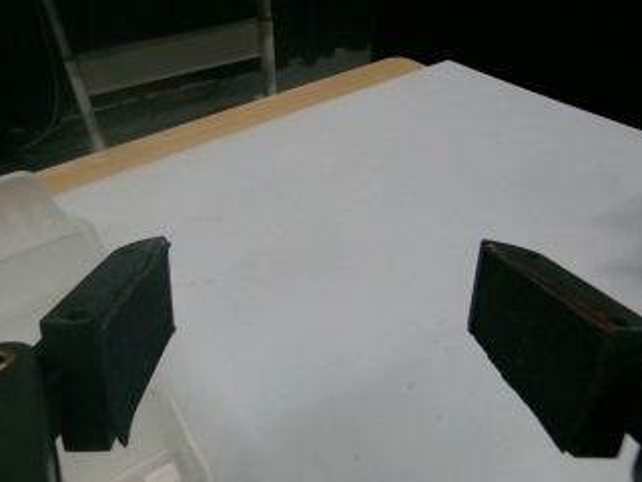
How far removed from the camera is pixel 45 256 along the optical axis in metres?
0.249

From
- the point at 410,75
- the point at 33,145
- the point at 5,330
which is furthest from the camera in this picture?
the point at 33,145

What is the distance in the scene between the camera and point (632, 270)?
33.2cm

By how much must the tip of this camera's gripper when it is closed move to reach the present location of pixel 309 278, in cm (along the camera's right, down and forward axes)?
(-0.7, 1.9, 20.4)

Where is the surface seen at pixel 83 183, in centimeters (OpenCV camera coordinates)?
(-23.7, -5.7, 41.2)

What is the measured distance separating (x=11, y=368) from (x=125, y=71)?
163.0 centimetres

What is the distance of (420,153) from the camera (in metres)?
0.441

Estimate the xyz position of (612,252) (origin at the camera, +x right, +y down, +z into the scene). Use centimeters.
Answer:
(21.7, 0.8, 34.6)

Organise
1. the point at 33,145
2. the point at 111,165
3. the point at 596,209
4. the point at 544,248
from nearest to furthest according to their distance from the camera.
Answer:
1. the point at 544,248
2. the point at 596,209
3. the point at 111,165
4. the point at 33,145

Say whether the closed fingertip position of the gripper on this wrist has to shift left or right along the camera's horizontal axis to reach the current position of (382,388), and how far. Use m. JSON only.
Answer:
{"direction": "right", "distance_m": 0.036}

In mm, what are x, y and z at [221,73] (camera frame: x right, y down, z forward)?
(-443, -744, 1897)

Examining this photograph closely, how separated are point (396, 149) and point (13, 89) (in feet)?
5.120

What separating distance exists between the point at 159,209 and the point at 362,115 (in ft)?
0.832

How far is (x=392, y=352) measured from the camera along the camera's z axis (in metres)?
0.275

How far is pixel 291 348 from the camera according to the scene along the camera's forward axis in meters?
0.275

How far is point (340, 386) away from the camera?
10.11 inches

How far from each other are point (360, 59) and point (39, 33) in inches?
58.66

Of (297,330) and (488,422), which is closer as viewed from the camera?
(488,422)

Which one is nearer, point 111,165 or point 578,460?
point 578,460

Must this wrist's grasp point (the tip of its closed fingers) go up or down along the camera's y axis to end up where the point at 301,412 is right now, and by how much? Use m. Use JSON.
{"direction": "down", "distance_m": 0.089}

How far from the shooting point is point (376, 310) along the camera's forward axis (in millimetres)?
298

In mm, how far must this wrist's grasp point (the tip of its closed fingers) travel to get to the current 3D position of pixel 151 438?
164

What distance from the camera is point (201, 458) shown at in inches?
6.88

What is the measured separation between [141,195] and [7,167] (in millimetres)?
1334

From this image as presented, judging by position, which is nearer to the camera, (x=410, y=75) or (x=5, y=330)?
(x=5, y=330)

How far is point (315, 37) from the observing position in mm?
2131

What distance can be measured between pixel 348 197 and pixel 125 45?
4.514 ft
